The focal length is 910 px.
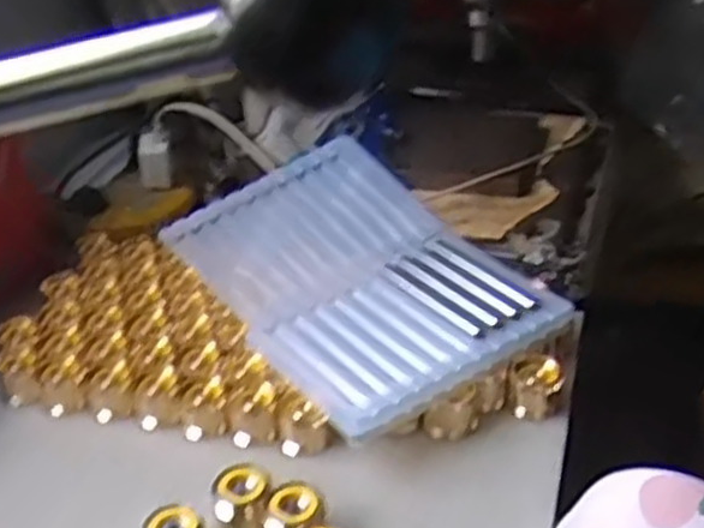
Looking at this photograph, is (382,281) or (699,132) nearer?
(382,281)

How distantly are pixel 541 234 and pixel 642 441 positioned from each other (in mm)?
562

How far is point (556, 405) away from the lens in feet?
2.337

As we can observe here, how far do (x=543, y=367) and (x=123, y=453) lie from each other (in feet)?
1.109

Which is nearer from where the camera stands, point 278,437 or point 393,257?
point 278,437

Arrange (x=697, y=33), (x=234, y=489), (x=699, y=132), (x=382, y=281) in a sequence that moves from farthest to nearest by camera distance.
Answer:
1. (x=697, y=33)
2. (x=699, y=132)
3. (x=382, y=281)
4. (x=234, y=489)

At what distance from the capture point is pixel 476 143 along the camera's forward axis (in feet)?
3.629

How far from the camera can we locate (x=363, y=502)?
65.3 centimetres

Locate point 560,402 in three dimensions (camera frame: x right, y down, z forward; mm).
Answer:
(164, 110, 713)

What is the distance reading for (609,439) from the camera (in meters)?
1.295

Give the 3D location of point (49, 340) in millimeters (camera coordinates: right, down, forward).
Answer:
(-261, 66, 789)

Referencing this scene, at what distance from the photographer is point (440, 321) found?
0.735 metres

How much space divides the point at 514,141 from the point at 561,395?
0.446 m

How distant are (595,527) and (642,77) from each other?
3.437 feet

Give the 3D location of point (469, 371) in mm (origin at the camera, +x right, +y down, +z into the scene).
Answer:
(89, 82, 687)

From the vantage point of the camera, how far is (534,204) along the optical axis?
903 mm

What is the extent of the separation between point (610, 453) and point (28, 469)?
33.81 inches

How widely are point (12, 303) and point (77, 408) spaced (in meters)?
0.191

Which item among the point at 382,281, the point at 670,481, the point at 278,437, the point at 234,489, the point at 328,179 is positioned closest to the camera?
the point at 670,481

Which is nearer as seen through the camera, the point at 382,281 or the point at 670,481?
the point at 670,481

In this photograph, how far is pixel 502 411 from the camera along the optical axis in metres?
0.719

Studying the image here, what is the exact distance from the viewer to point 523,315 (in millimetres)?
735

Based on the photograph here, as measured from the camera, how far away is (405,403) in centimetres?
65.4
